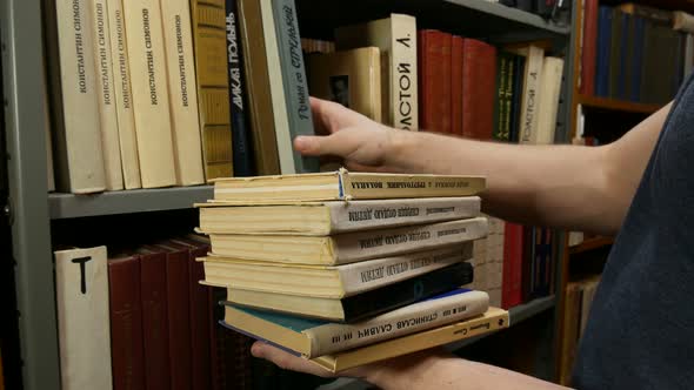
* **the red book near [434, 80] or the dark blue hardcover book near [604, 51] in front:** red book
* **the dark blue hardcover book near [604, 51] long side (cm):** 17
* **longest extent of the stack of books near [349, 263] (cm):** 27
